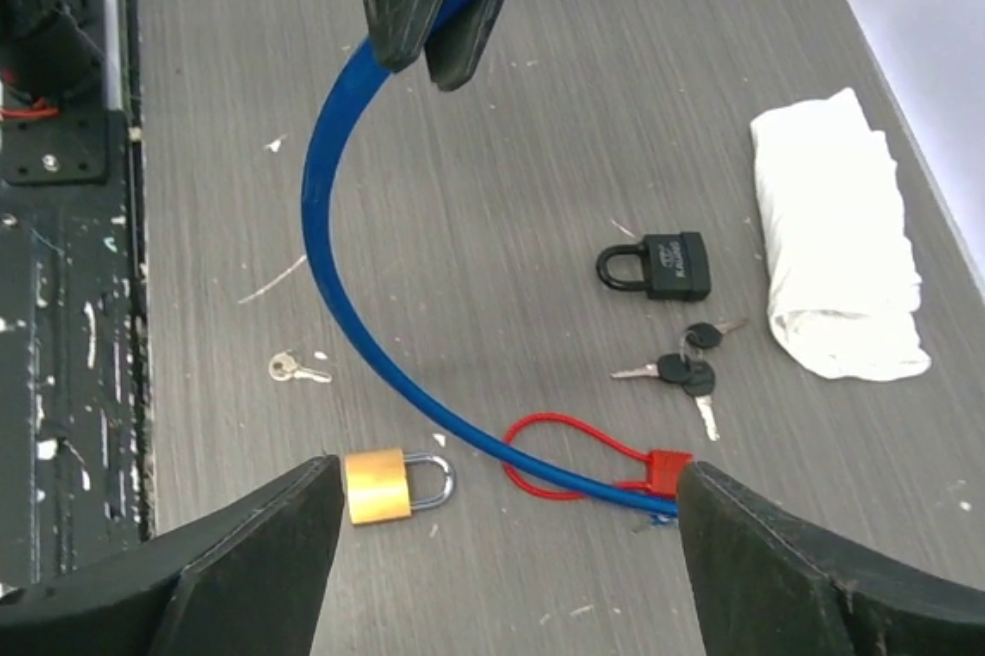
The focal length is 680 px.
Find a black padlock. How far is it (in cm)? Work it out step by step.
Position in the image: (674, 257)
Edges: (596, 266), (708, 266)
Span in the image = 708 - 596 = 112 px
Actual span: about 8.9 cm
Depth = focal length * actual span / span in the image = 680 * 8.9 / 112 = 54.0 cm
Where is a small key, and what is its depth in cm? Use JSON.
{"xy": [705, 334], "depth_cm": 53.7}
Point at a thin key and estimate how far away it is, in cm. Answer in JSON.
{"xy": [670, 369], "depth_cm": 52.0}
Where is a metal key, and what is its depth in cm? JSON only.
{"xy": [283, 369], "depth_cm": 48.2}
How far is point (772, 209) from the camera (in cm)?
57.4
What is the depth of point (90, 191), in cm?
50.2
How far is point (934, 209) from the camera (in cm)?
64.2
